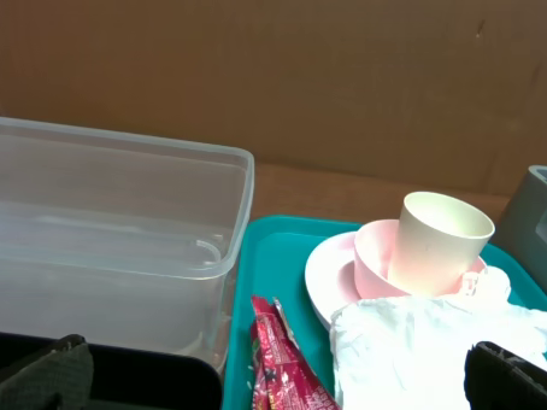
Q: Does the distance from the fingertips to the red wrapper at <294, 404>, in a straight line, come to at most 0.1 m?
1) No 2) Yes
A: 1
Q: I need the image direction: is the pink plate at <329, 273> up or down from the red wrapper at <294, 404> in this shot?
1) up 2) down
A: 1
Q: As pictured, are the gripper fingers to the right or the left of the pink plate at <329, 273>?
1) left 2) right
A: 1
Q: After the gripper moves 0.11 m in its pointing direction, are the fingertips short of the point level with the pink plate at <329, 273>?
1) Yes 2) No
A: 1
